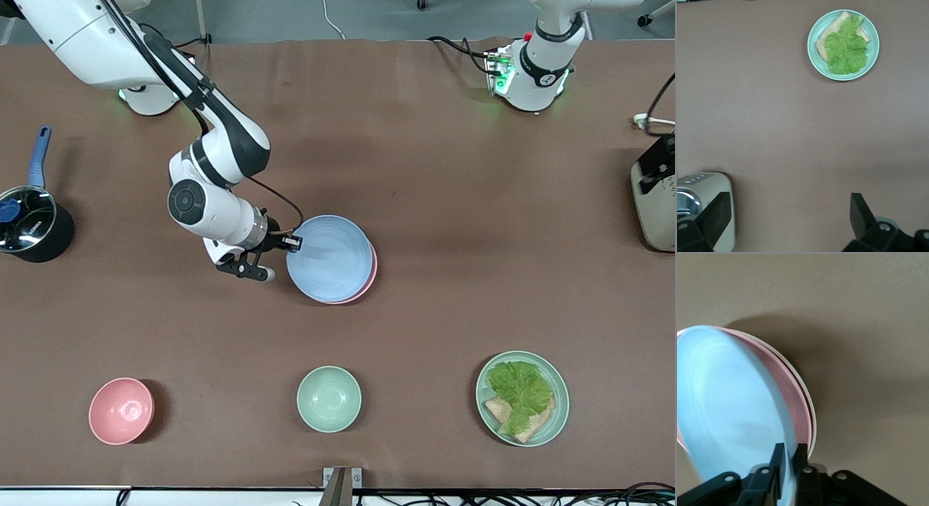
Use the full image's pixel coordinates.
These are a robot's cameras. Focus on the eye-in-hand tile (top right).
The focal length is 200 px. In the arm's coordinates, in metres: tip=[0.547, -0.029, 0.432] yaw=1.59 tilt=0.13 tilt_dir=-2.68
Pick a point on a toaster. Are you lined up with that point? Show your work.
Toaster: at (686, 200)
Going straight down, the gripper lands at: (808, 153)
Offset right in the picture ≈ -0.259 m
Offset up in the picture ≈ -0.080 m
Picture right, in the arm's axes = (cos(yaw), sin(yaw)) = (cos(1.59), sin(1.59)) = (-0.019, 1.000)
Picture up, in the arm's axes = (-sin(yaw), cos(yaw)) = (-1.000, -0.019)
Move = offset right * picture right + offset up * picture up = -0.259 * (-0.019, 1.000) + (-0.080) * (-1.000, -0.019) = (0.085, -0.257) m
Target = tip + move = (0.547, -0.029) + (0.085, -0.257) = (0.632, -0.286) m
Length of the move = sqrt(0.085^2 + (-0.257)^2) = 0.271 m
Lined up (within 0.02 m)? 0.271 >= 0.02, so no
